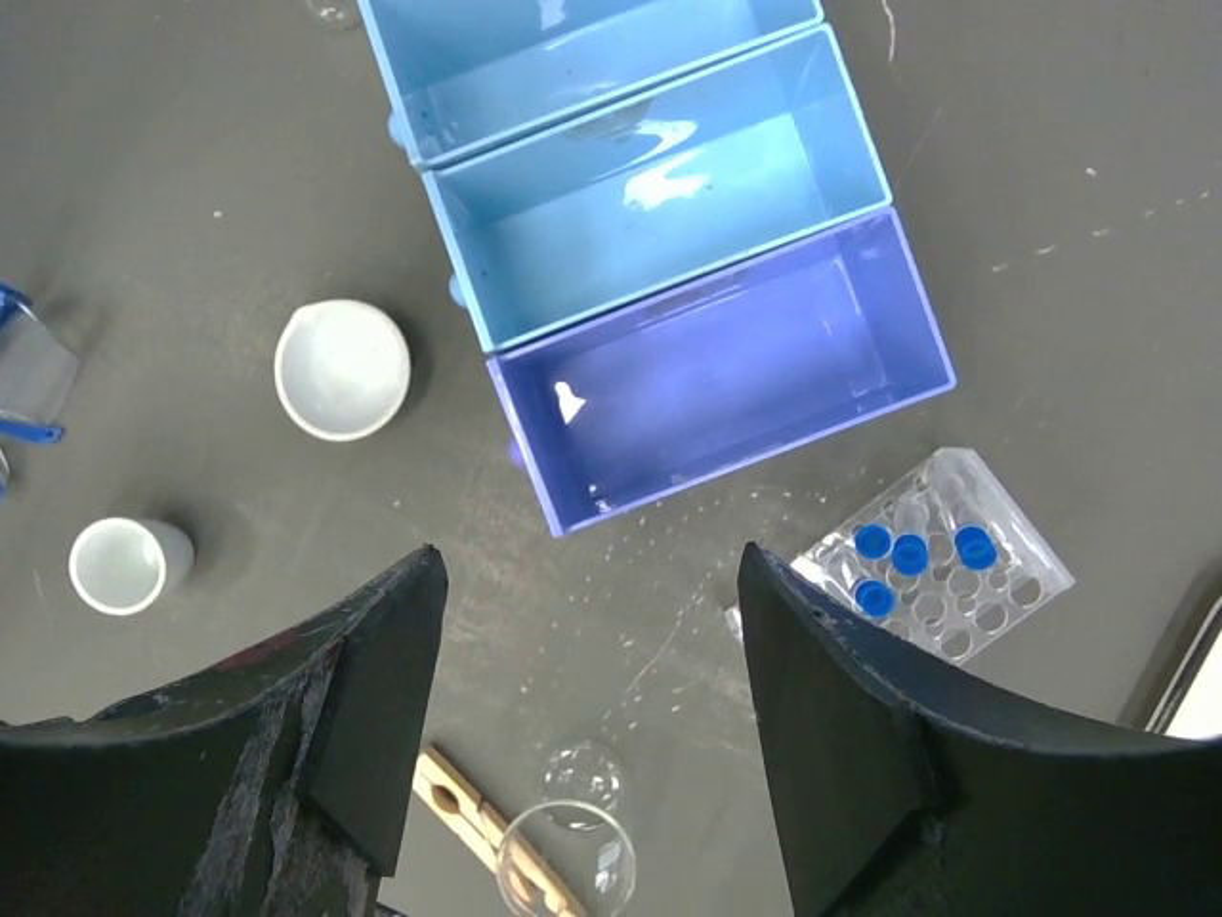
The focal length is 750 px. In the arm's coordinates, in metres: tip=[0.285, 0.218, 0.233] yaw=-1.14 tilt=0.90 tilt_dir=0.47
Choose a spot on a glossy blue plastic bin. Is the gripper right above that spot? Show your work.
Glossy blue plastic bin: pixel (787, 348)
Spot straight below the gripper: (618, 516)
Offset right in the picture: about 0.081 m
Offset up in the picture: about 0.081 m
Picture right, in the arm's axes = (cos(yaw), sin(yaw)) = (cos(-1.14), sin(-1.14)) = (0.418, -0.909)
Picture up, in the arm's axes = (-sin(yaw), cos(yaw)) = (0.909, 0.418)
Move = offset right * picture right + offset up * picture up = 0.081 * (0.418, -0.909) + 0.081 * (0.909, 0.418) = (0.107, -0.040) m
Target = tip + move = (0.285, 0.218) + (0.107, -0.040) = (0.392, 0.178) m
Length of the move = sqrt(0.107^2 + (-0.040)^2) = 0.114 m
Lined up (within 0.02 m)? 0.114 >= 0.02, so no
